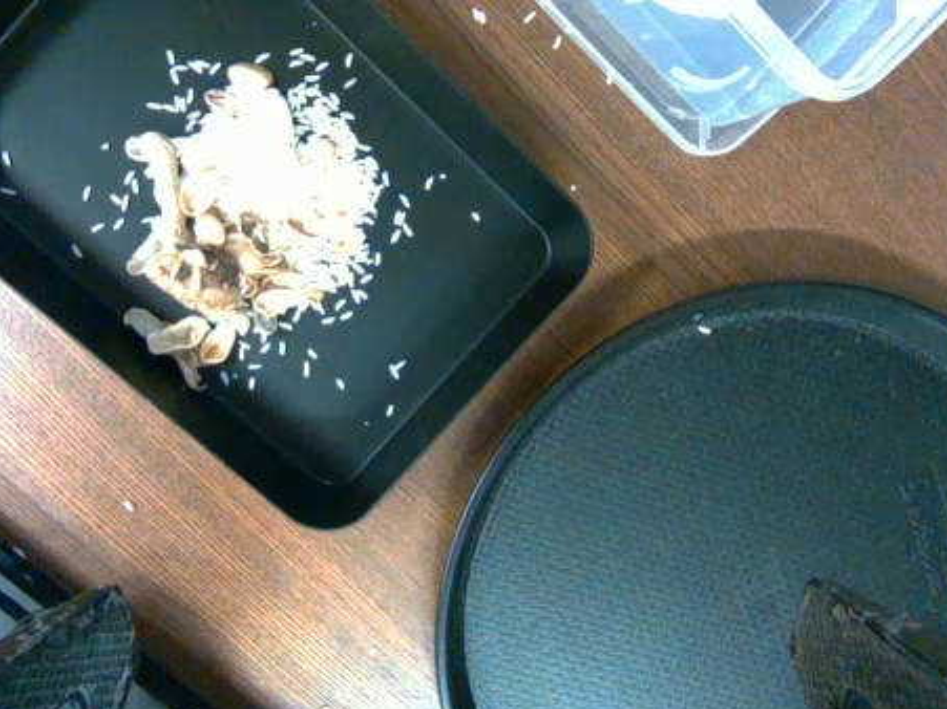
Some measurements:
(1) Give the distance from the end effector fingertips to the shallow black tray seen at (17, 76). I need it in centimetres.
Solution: About 33.8cm.
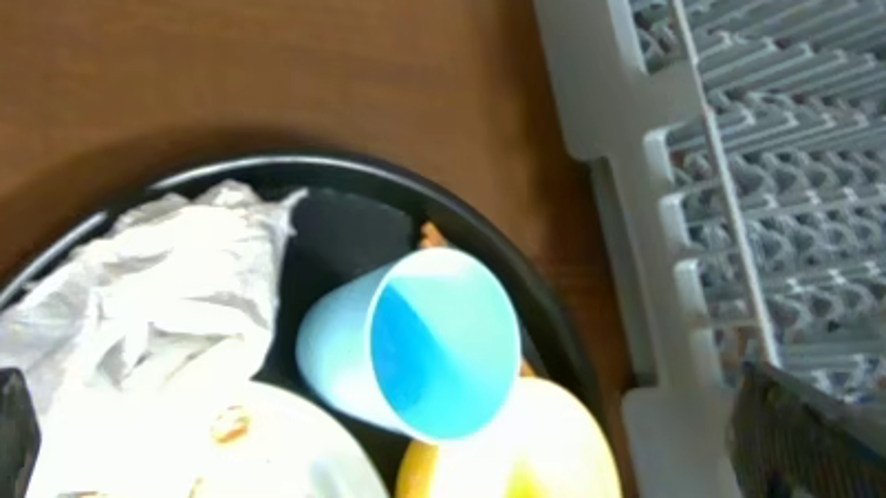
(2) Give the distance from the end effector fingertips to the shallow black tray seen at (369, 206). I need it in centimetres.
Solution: About 28.4cm.
